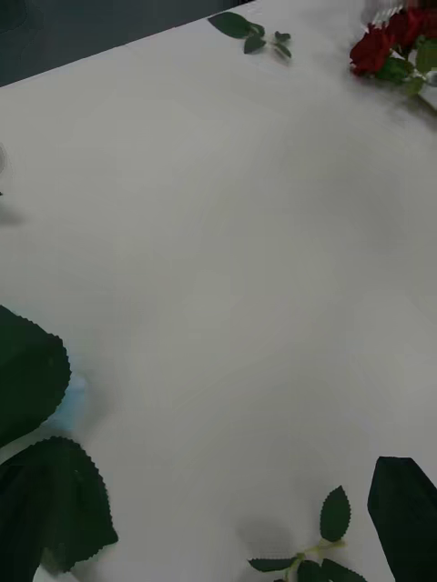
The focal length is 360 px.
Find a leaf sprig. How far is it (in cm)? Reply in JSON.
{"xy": [254, 37], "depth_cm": 63.2}
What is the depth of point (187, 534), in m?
0.298
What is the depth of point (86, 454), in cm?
30.2
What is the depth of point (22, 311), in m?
0.337
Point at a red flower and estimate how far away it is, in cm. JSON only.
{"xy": [373, 49], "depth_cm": 63.6}
